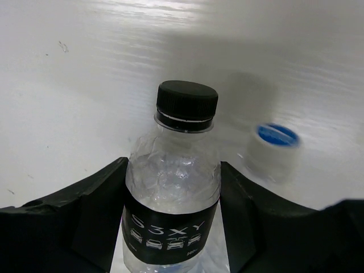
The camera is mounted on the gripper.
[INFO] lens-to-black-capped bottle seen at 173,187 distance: 115 mm
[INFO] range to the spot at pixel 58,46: 160 mm
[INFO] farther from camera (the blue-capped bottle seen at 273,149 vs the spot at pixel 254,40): the blue-capped bottle seen at 273,149
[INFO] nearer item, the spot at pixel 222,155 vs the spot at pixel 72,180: the spot at pixel 222,155
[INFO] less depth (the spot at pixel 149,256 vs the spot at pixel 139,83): the spot at pixel 149,256
